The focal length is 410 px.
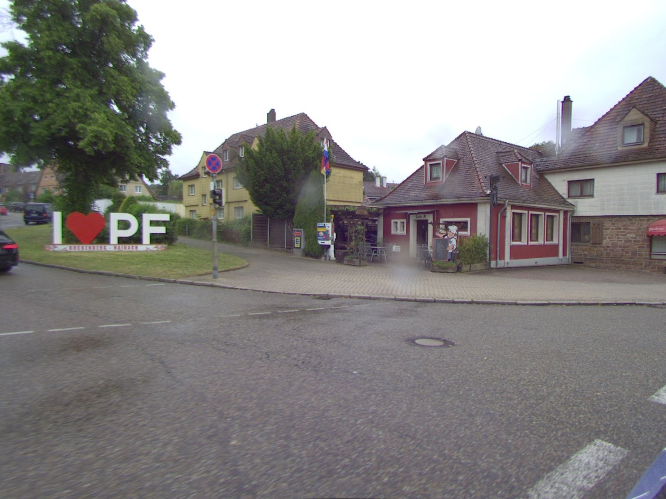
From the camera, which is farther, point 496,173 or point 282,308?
point 496,173

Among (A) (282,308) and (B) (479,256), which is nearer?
(A) (282,308)

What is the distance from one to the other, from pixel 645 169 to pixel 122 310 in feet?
85.0

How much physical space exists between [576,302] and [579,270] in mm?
9512

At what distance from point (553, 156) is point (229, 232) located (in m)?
21.8

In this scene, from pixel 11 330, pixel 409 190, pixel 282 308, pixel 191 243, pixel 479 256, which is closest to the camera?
pixel 11 330

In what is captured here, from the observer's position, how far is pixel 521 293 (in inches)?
496

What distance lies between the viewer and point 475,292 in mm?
12546

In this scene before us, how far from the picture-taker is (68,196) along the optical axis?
24170 mm

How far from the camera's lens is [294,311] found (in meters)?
8.92

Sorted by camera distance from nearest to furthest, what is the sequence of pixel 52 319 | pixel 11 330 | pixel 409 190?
pixel 11 330 → pixel 52 319 → pixel 409 190

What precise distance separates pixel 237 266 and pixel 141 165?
41.2 feet

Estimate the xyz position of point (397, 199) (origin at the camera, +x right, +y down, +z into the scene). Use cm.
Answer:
(370, -278, 2359)

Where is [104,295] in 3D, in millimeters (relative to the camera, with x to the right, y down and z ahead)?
(-5663, 1096, 10480)

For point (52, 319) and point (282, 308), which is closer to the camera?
point (52, 319)

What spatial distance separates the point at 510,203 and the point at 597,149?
29.1 feet

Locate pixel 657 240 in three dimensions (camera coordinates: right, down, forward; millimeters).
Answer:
(17861, -467, 22177)

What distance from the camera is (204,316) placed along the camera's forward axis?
8250 mm

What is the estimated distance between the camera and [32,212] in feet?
130

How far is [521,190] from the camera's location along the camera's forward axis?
2190cm

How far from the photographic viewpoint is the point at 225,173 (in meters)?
39.3

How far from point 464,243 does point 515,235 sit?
5729mm

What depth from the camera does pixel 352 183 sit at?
36.6 meters
